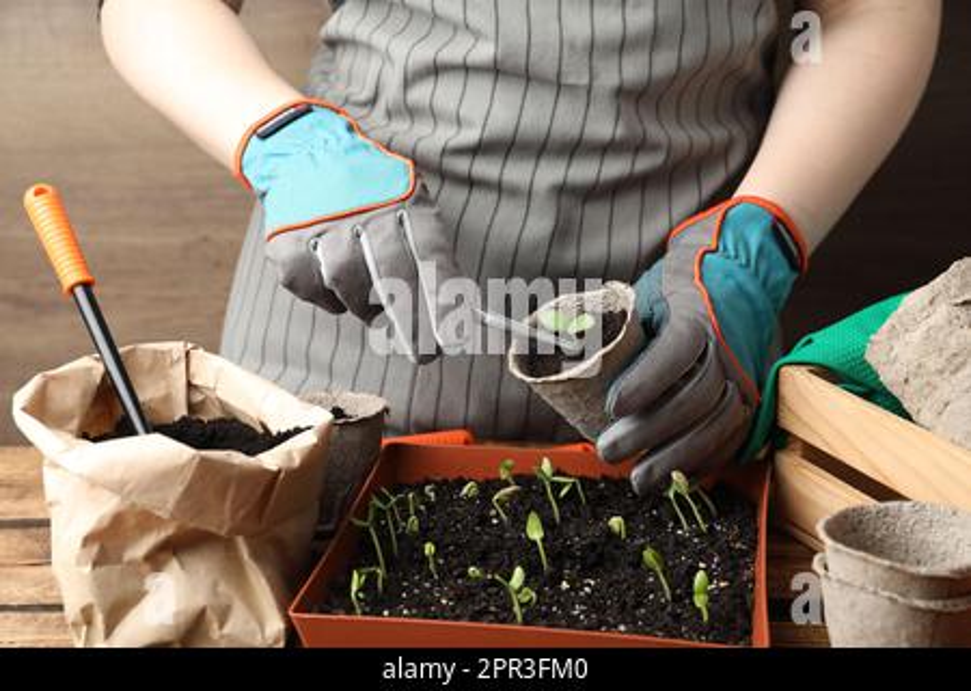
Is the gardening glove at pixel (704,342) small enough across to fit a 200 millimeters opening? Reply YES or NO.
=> YES.
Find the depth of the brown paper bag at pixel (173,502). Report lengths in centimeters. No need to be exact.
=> 115 centimeters.
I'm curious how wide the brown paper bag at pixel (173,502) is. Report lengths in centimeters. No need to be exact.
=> 21 centimeters.
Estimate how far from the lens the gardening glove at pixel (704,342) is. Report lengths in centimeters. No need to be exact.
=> 136 centimeters.
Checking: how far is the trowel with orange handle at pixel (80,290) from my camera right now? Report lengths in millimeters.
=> 1259 millimeters.
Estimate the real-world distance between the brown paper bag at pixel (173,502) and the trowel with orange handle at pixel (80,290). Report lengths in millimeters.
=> 184 millimeters.
